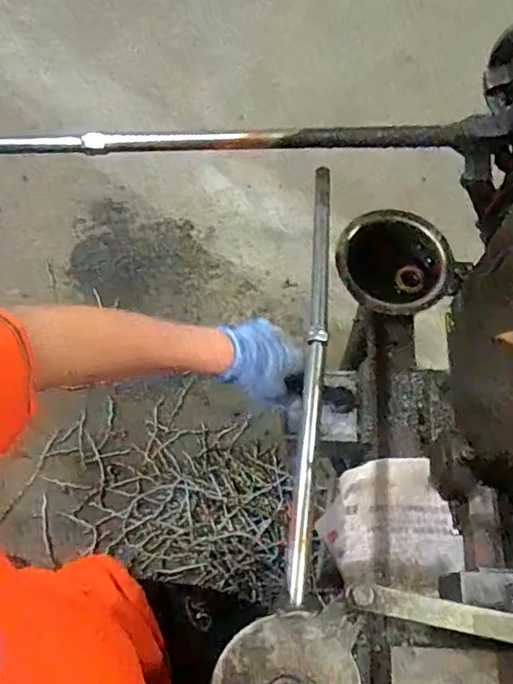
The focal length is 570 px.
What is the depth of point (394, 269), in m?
0.64
